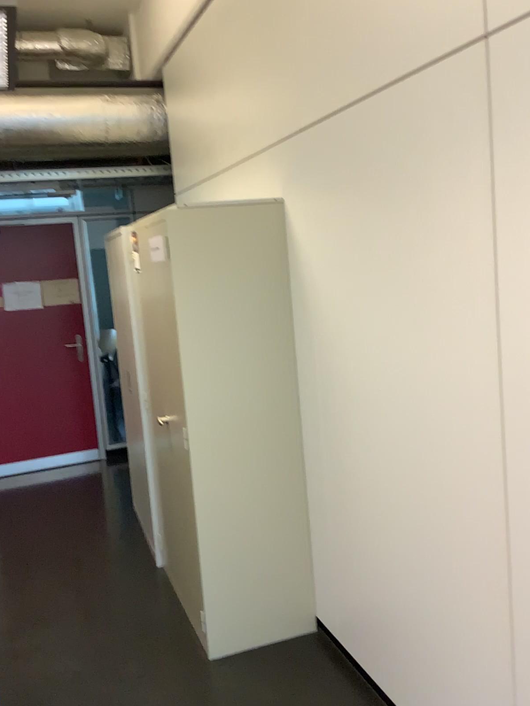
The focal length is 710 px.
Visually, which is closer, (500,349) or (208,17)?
(500,349)

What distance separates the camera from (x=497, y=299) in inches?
66.6

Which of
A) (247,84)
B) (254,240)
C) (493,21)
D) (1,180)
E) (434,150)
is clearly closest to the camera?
(493,21)

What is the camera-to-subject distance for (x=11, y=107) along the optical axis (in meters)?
4.52

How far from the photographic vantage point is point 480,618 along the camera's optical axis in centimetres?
194

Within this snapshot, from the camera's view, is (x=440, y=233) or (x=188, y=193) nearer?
(x=440, y=233)

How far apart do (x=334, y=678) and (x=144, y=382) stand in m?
1.72

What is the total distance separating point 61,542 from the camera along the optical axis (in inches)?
174

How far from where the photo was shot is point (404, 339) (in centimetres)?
214

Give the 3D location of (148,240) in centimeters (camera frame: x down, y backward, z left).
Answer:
(-54, -335, 56)

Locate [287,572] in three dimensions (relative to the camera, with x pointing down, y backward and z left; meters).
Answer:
(0.96, -3.13, -0.10)

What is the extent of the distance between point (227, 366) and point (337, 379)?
0.51m

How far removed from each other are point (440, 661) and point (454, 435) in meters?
0.75

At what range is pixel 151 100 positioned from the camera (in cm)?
486

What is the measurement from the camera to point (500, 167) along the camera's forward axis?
1.61 m

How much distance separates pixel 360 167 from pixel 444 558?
124 centimetres

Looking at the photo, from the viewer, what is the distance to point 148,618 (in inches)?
134

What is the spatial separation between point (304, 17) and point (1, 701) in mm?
2859

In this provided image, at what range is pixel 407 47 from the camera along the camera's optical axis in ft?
6.29

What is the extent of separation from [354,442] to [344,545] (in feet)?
1.56

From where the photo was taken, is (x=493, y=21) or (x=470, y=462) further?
(x=470, y=462)

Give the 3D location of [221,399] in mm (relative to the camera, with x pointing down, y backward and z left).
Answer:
(193, -2931, 181)

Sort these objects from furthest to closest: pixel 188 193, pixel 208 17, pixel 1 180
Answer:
pixel 1 180 > pixel 188 193 > pixel 208 17
